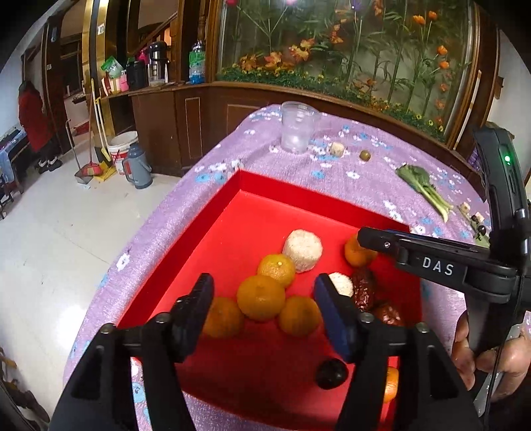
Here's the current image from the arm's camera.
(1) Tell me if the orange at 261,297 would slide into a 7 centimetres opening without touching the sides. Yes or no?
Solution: yes
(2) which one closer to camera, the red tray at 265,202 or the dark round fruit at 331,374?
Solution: The dark round fruit, it seems.
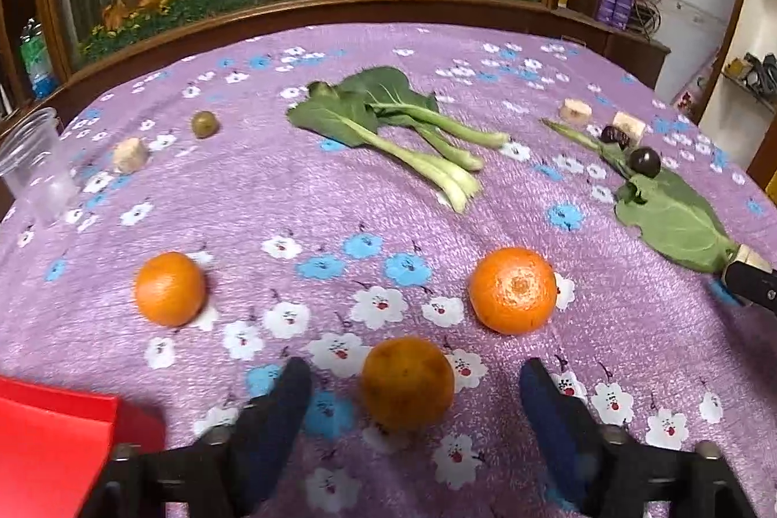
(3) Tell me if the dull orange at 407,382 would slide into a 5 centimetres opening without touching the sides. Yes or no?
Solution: yes
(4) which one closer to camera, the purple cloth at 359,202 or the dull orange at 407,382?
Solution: The dull orange, it seems.
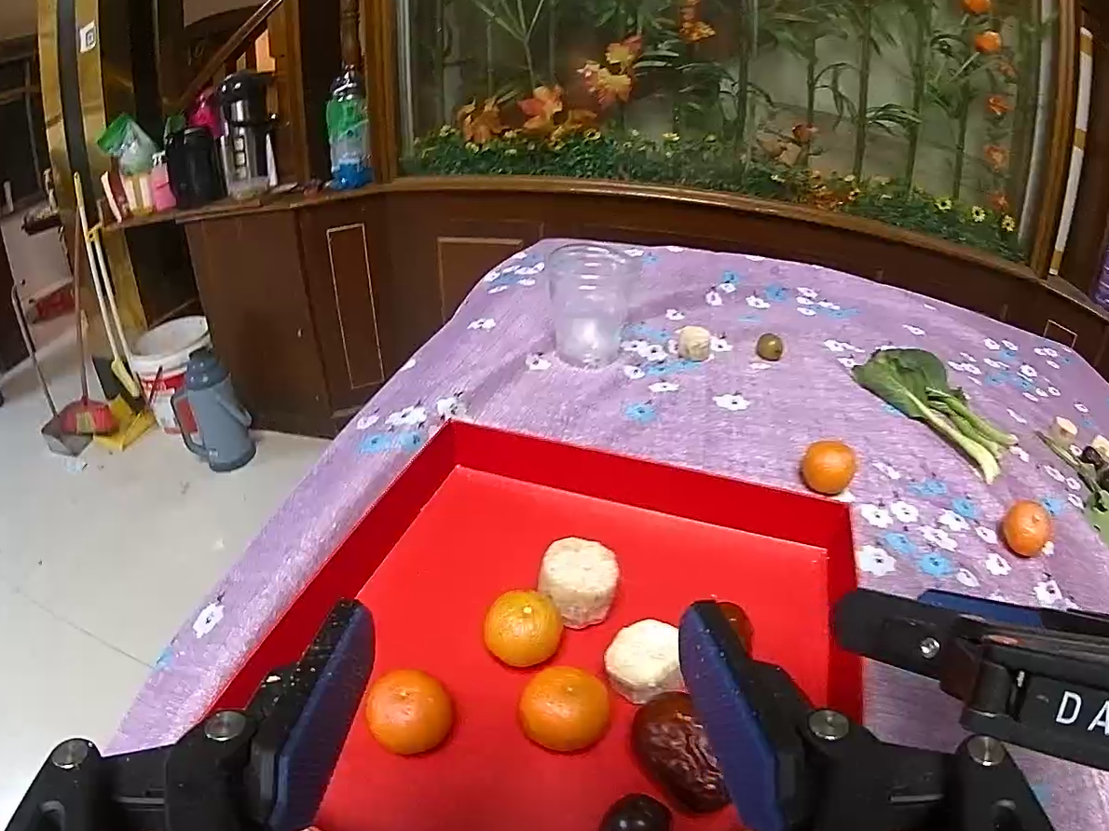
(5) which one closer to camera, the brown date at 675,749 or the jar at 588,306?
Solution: The brown date, it seems.
